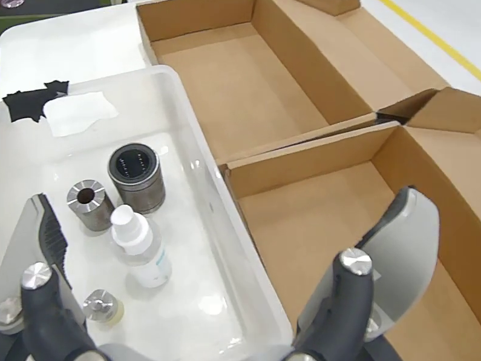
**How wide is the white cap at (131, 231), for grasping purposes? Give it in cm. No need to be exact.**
around 3 cm

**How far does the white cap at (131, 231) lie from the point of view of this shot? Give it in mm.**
around 219 mm

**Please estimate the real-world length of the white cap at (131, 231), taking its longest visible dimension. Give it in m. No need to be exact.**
around 0.04 m

